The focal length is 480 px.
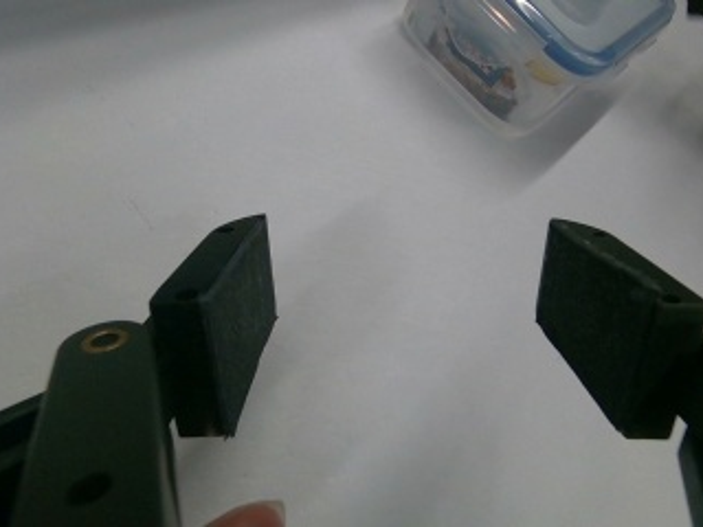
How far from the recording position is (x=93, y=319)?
0.124 meters

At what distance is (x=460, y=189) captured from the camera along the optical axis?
19.2 centimetres

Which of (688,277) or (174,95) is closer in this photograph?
(174,95)

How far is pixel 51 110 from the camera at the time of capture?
0.145 m

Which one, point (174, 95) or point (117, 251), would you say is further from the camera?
point (174, 95)

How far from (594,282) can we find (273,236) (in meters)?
0.097

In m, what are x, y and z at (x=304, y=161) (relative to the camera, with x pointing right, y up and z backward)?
(-0.016, 0.036, -0.170)

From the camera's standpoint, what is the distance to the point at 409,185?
183mm

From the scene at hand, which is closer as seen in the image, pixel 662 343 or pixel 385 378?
pixel 662 343

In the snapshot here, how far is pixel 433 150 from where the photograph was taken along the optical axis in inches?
7.72

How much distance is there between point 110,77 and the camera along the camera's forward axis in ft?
0.517

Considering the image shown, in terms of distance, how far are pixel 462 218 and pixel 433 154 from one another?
1.20 inches

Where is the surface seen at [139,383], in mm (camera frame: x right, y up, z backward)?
(-28, -16, -65)

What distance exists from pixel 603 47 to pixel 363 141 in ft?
0.324

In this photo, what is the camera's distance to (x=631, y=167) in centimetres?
24.5

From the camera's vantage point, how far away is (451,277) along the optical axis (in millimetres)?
170

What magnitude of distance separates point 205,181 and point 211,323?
0.089 metres

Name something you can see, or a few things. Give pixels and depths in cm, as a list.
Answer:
- red-blue label (493, 82): 20.4 cm
